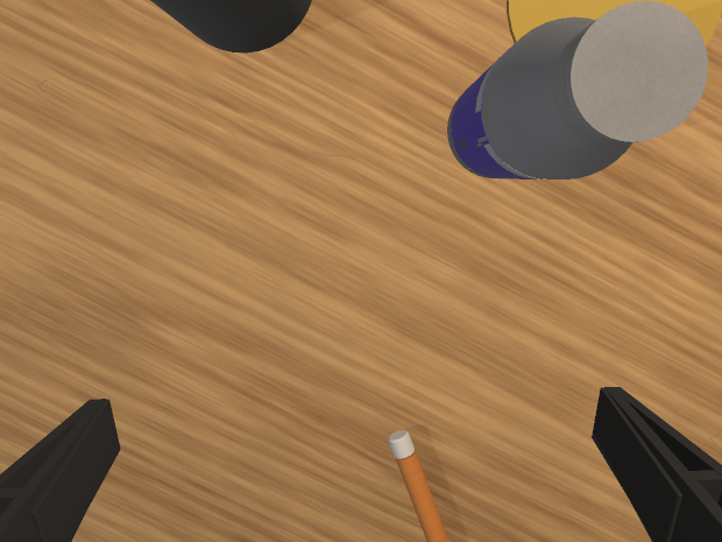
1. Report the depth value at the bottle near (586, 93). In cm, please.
I'd say 13 centimeters.
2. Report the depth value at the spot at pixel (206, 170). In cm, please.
I'd say 28 centimeters.
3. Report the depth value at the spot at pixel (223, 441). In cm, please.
I'd say 31 centimeters.
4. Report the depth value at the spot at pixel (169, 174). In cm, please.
I'd say 28 centimeters.
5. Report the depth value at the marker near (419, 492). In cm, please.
I'd say 29 centimeters.
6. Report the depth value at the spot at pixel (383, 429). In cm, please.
I'd say 30 centimeters.
